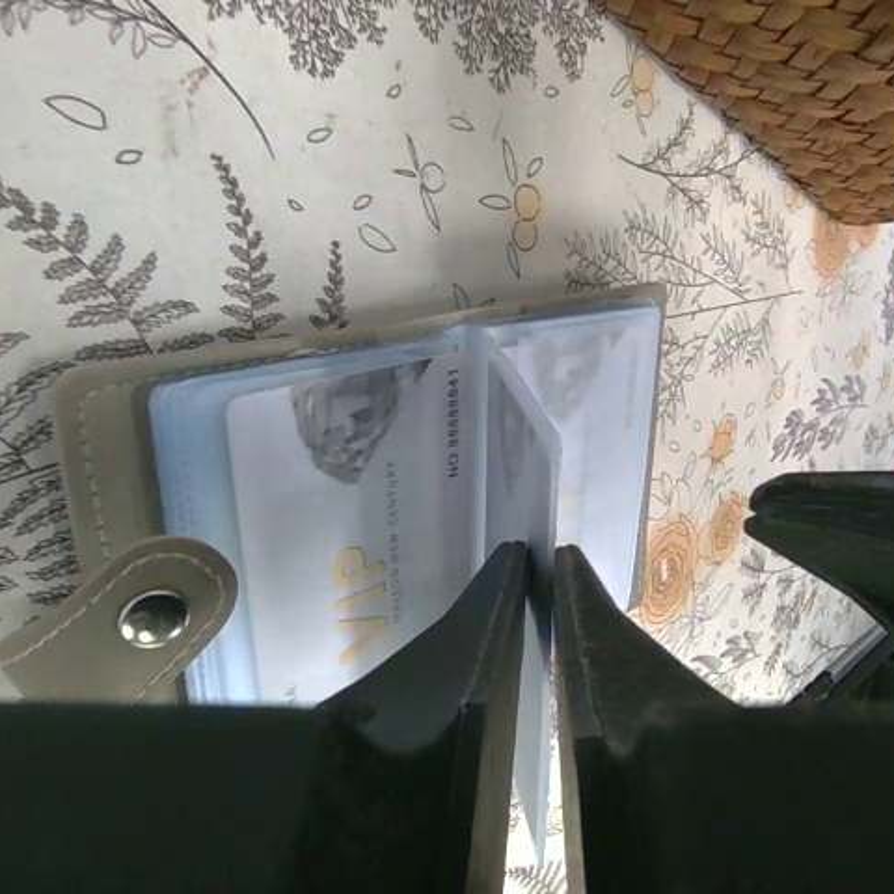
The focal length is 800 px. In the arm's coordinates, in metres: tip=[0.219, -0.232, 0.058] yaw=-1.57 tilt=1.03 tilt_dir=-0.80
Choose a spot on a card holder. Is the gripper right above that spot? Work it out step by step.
Card holder: at (73, 660)
Going straight down, the gripper lands at: (531, 553)
Gap right in the picture: about -0.066 m
Gap up in the picture: about -0.009 m
Picture right, in the arm's axes = (cos(yaw), sin(yaw)) = (cos(-1.57), sin(-1.57)) = (0.001, -1.000)
Picture up, in the arm's axes = (-sin(yaw), cos(yaw)) = (1.000, 0.001)
Move = gap right * picture right + gap up * picture up = -0.066 * (0.001, -1.000) + (-0.009) * (1.000, 0.001) = (-0.009, 0.066) m
Target = tip + move = (0.219, -0.232) + (-0.009, 0.066) = (0.210, -0.166) m
Distance to move = sqrt((-0.009)^2 + 0.066^2) = 0.067 m
Lined up (within 0.02 m)? 0.067 >= 0.02, so no
